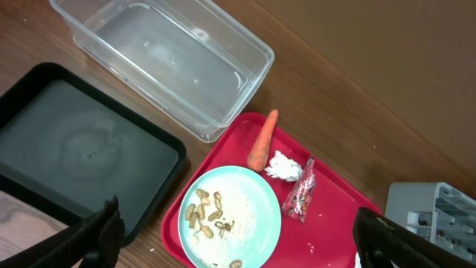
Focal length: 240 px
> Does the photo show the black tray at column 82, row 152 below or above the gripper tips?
above
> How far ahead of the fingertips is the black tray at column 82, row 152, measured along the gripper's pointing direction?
26.5 cm
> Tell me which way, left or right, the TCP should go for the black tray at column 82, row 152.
left
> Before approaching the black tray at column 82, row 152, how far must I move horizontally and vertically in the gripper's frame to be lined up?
left: 25.4 cm; down: 12.5 cm
